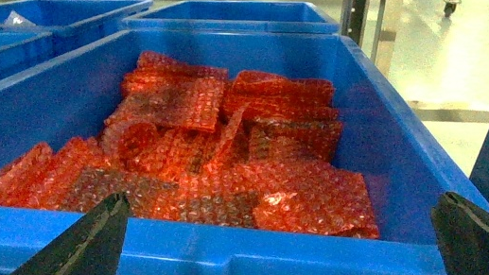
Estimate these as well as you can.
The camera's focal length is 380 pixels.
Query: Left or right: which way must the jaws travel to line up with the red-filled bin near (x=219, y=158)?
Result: left
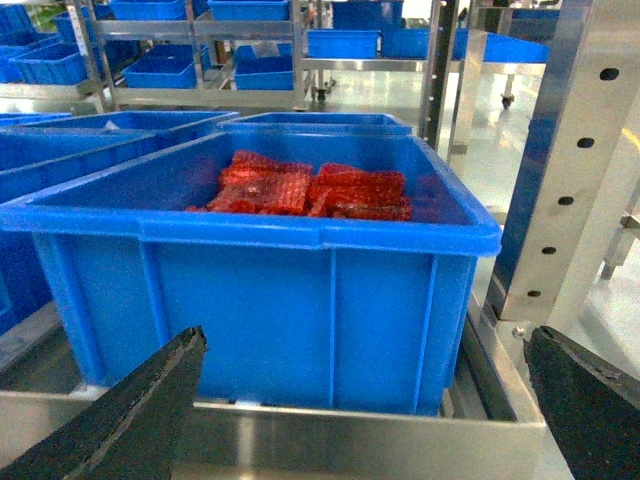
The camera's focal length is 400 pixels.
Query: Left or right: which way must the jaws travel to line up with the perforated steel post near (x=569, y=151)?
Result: right
